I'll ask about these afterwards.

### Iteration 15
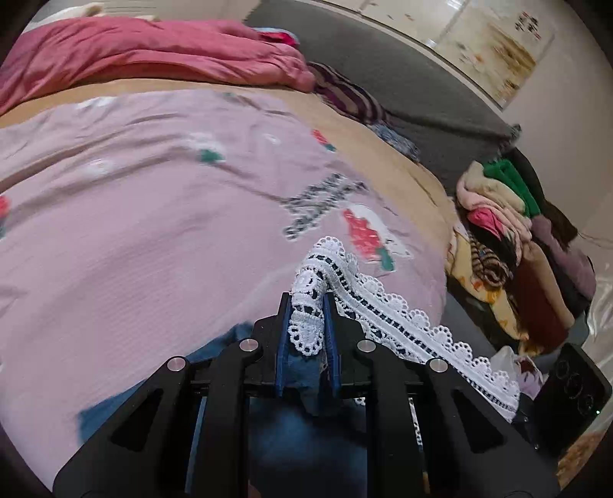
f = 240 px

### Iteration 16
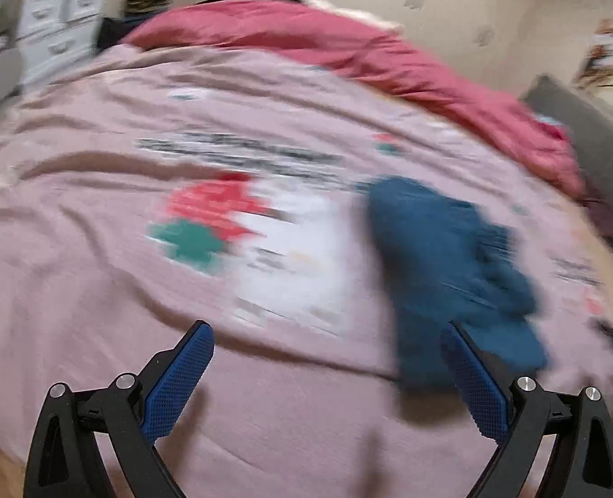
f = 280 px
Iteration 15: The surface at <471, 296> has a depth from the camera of 72.5 centimetres.
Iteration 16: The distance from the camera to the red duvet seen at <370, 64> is 65.4 centimetres.
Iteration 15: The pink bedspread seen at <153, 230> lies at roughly 18.5 centimetres from the camera.
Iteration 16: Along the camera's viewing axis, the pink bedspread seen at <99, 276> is 14.1 centimetres out.
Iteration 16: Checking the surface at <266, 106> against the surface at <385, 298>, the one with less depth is the surface at <385, 298>.
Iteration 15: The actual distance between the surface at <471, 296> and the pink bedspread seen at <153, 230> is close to 96.7 centimetres.
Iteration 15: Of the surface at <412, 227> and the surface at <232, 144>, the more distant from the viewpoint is the surface at <412, 227>.
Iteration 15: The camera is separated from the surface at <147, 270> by 16.3 centimetres.
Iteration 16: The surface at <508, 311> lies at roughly 16.4 centimetres from the camera.
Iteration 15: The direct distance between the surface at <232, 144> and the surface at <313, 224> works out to 17.7 centimetres.
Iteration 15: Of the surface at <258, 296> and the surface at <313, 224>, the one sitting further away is the surface at <313, 224>.
